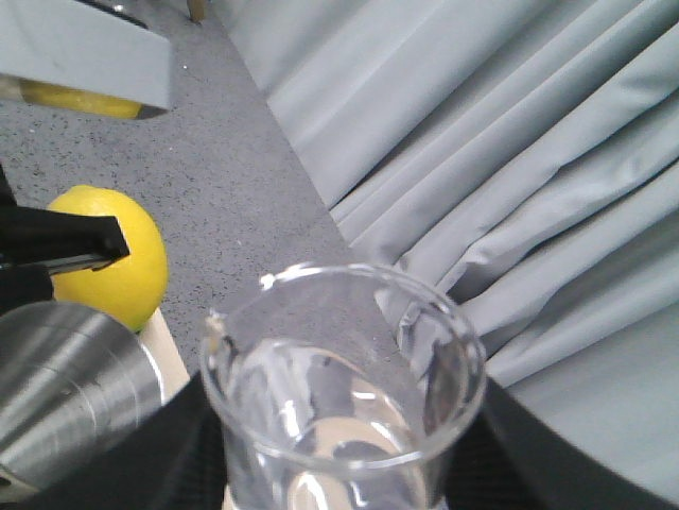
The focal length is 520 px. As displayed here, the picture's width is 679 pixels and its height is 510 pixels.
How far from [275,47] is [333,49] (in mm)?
86

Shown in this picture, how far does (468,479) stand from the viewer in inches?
3.65

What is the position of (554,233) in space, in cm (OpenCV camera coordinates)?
(20.8, -1.0, 51.3)

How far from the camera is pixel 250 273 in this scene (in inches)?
18.85

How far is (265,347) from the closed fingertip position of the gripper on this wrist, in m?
0.020

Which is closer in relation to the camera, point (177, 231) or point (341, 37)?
point (177, 231)

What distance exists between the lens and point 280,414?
0.119 meters

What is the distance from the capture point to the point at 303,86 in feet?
2.323

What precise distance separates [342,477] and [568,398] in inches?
21.44

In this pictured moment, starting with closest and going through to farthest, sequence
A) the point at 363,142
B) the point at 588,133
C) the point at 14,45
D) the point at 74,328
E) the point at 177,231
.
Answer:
the point at 14,45
the point at 74,328
the point at 177,231
the point at 588,133
the point at 363,142

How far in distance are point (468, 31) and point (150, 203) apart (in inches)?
15.03

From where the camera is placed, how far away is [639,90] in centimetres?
47.5

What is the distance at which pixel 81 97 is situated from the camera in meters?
0.128

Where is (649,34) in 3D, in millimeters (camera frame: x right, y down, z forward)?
(281, -191, 480)

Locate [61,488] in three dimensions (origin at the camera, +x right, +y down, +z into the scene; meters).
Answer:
(-0.035, 0.030, 0.065)

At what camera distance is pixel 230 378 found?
0.100 m

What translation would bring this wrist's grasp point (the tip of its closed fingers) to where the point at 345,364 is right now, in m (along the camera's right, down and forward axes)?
(0.000, -0.004, 0.001)

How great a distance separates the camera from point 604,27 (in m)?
0.494

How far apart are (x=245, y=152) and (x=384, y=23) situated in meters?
0.247

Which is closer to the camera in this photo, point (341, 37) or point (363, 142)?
point (363, 142)

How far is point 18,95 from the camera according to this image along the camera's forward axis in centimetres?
11.7

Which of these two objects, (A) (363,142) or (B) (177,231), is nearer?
(B) (177,231)

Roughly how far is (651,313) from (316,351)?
19.45 inches

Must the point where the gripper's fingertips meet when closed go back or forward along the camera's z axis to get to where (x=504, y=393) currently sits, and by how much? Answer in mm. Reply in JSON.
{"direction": "back", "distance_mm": 25}

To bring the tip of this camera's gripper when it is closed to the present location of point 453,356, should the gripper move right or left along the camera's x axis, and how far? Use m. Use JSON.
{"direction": "right", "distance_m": 0.021}

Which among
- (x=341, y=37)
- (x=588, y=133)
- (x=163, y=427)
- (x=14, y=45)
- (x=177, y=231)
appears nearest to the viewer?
(x=163, y=427)

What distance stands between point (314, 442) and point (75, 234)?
0.437 feet
